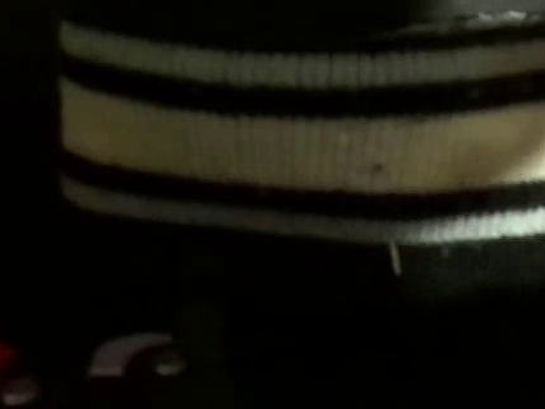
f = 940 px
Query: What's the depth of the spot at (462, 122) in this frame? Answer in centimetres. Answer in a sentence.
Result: The camera's distance to the spot at (462, 122) comes out to 15.6 centimeters.
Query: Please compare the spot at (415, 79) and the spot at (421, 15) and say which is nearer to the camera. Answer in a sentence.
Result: In the depth comparison of the spot at (415, 79) and the spot at (421, 15), the closer one is the spot at (415, 79).
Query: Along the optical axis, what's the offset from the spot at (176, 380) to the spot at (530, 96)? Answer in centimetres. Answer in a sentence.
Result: The spot at (530, 96) is more remote from the camera than the spot at (176, 380) by 3.7 centimeters.
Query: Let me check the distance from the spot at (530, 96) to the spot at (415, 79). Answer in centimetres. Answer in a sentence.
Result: Taking depth into account, the spot at (530, 96) and the spot at (415, 79) are 1.9 centimeters apart.
